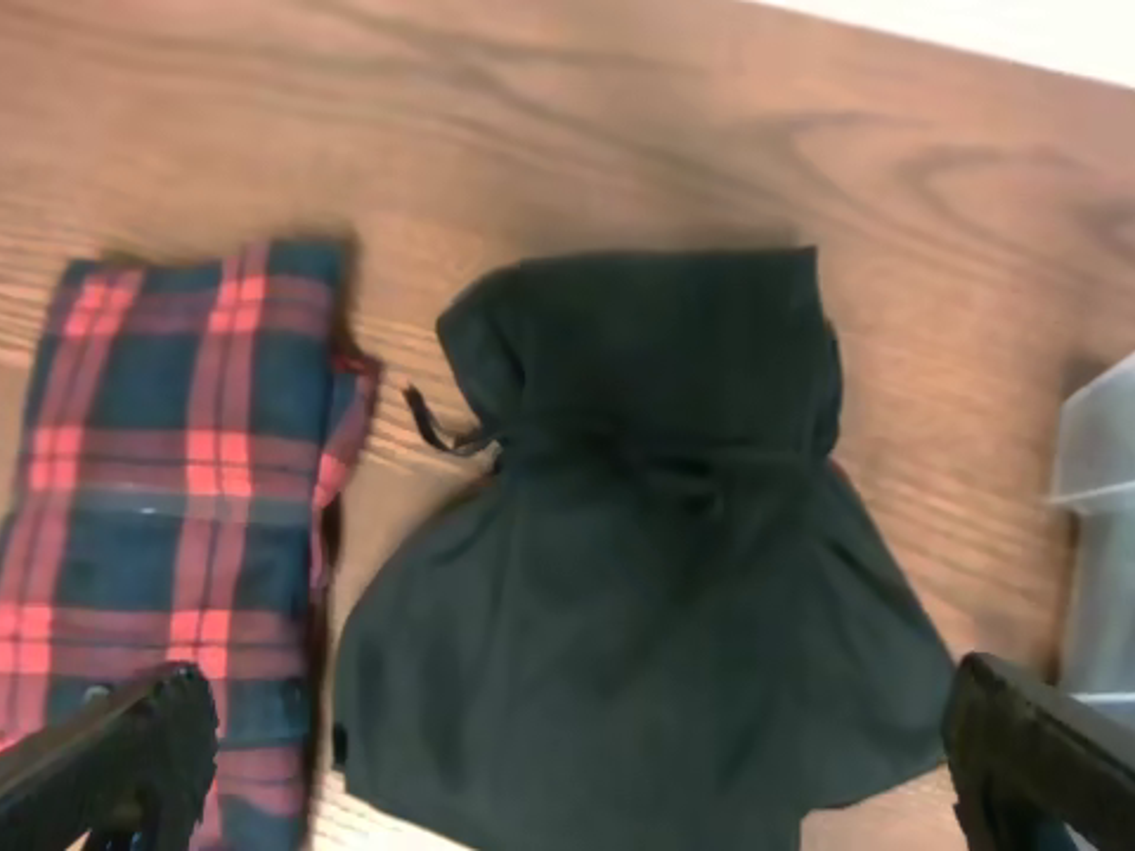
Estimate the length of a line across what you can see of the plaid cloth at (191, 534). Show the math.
Actual size ≈ 13.6 cm
Edge pixels: (13, 506), (316, 554)
Size in pixels = √((316 − 13)² + (554 − 506)²) = 307 px
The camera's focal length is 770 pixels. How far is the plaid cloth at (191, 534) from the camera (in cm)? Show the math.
Depth = focal length × actual size ÷ size in pixels = 770 × 13.6 ÷ 307 = 34.1 cm
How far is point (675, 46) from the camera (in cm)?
47.4
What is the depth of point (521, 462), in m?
0.359
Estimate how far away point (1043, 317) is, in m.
0.432
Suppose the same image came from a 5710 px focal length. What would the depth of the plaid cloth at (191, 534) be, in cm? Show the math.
Depth = focal length × actual size ÷ size in pixels = 5710 × 13.6 ÷ 307 = 253.0 cm
